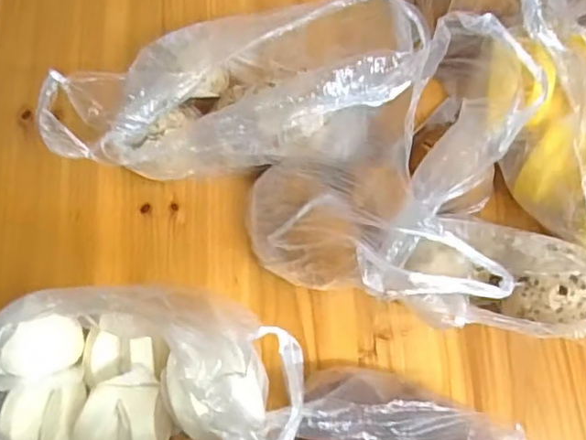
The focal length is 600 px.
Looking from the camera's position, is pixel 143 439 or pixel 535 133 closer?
pixel 143 439

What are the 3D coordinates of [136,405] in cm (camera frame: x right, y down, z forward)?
(-12.8, 15.3, 48.8)

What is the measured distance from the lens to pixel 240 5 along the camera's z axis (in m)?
0.667

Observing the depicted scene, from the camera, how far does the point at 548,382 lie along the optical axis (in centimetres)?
58.4

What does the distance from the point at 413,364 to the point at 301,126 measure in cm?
25.3

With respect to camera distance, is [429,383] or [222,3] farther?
[222,3]

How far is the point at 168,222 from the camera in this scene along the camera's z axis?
1.977ft

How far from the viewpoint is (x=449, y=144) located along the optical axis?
1.657 ft

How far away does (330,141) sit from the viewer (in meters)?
0.558

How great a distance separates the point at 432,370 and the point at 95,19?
51.6 cm

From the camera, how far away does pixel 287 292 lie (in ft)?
1.948

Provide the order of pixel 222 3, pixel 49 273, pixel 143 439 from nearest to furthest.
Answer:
pixel 143 439, pixel 49 273, pixel 222 3

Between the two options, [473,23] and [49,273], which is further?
[49,273]

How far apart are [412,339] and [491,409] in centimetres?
9.6

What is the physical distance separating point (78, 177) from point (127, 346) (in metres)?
0.195

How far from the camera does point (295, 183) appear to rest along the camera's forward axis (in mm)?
530

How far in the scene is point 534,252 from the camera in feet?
1.694

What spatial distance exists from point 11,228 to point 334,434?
376mm

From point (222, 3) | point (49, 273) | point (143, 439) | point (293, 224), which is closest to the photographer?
point (143, 439)

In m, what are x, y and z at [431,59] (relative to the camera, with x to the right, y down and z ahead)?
(0.117, -0.135, 0.508)

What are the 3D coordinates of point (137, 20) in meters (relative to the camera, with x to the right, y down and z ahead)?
(-0.172, -0.221, 0.657)

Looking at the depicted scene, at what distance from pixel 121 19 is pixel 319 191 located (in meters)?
0.321

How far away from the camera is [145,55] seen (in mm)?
561
